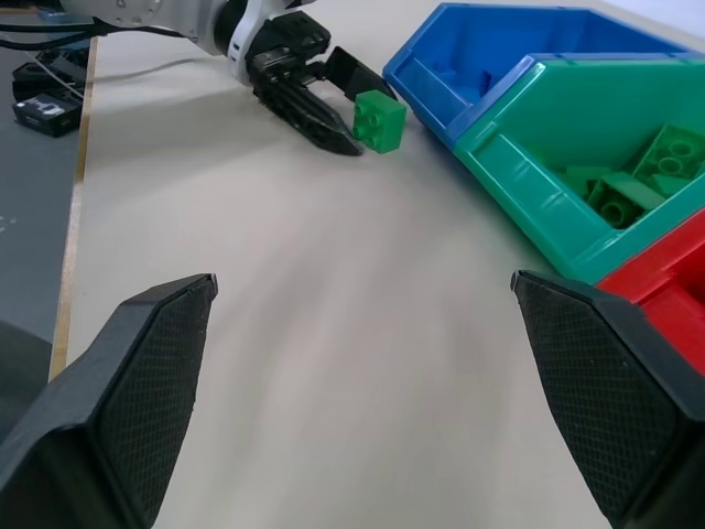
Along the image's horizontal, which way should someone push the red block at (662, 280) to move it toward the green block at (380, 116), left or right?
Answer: left
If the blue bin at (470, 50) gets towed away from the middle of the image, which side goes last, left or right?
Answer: left
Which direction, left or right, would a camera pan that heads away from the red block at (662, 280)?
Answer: left
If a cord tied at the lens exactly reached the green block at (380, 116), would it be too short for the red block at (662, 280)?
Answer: no
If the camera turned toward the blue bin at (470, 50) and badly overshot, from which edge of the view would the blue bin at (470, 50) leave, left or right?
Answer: left
